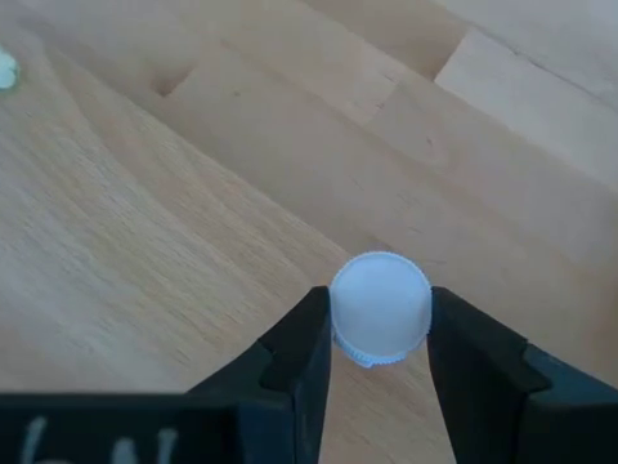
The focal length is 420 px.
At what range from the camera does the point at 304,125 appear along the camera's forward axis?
22.1 cm

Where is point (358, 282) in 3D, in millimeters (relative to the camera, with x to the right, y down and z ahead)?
(12, 12, 100)

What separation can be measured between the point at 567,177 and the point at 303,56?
6.08 inches

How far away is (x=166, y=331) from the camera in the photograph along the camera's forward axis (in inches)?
6.06

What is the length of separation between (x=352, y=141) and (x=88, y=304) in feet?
0.463

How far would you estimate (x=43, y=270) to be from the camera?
0.163 m

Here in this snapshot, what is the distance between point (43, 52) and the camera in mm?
185

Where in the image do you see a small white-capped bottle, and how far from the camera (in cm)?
(379, 307), 9.9 cm

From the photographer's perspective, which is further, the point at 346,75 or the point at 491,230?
the point at 346,75

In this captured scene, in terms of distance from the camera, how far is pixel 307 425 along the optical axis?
6.6 centimetres

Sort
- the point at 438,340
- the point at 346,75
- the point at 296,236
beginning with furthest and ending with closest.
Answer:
1. the point at 346,75
2. the point at 296,236
3. the point at 438,340

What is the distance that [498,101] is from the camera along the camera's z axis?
212 mm

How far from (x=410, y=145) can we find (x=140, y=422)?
202mm

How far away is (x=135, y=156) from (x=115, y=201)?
0.066 feet

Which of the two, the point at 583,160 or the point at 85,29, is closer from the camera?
the point at 583,160

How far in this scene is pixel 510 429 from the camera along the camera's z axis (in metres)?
0.062

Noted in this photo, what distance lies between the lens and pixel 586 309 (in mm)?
185

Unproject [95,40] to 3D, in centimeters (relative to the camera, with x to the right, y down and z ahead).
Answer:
(-11.8, -10.6, 23.7)
